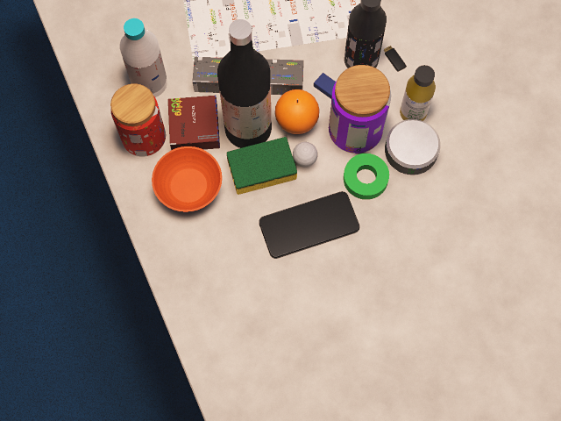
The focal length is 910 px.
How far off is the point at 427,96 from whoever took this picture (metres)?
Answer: 1.39 meters
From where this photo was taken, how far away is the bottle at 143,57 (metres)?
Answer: 1.38 meters
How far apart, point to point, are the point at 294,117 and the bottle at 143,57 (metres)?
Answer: 0.25 meters
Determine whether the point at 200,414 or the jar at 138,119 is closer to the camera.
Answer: the jar at 138,119
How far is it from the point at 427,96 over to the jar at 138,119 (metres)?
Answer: 0.44 meters
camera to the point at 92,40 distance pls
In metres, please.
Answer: 1.53 meters
